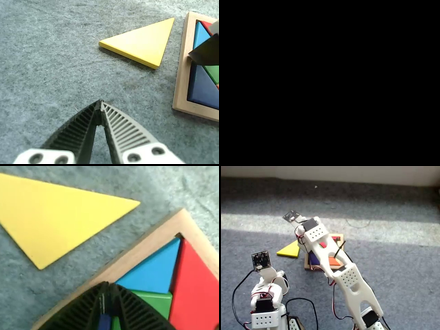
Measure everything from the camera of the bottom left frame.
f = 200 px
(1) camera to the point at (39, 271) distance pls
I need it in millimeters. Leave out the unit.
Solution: 130
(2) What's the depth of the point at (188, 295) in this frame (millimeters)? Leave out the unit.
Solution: 120
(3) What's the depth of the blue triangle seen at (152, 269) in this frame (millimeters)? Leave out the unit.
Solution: 117
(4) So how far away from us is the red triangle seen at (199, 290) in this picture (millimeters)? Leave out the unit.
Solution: 119
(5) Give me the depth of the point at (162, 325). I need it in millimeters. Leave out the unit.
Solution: 87
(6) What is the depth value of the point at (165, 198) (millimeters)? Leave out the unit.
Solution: 114
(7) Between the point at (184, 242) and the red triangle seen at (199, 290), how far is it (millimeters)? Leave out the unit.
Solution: 32
